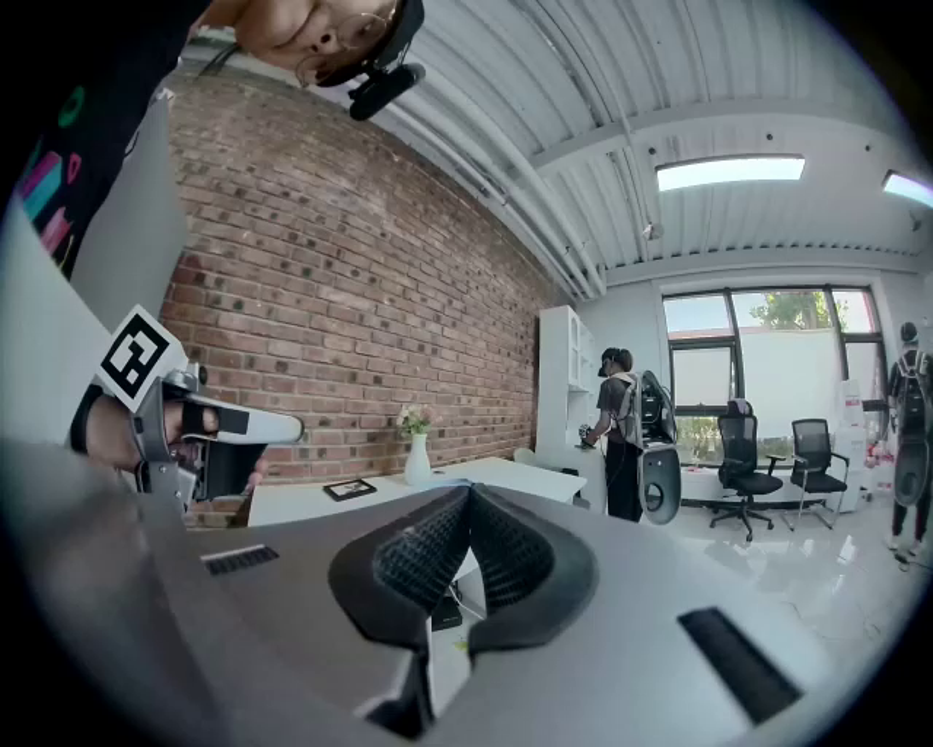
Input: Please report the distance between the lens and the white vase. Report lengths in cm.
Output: 82 cm.
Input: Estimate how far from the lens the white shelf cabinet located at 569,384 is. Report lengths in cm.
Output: 171 cm.
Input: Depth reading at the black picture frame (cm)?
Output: 68 cm.
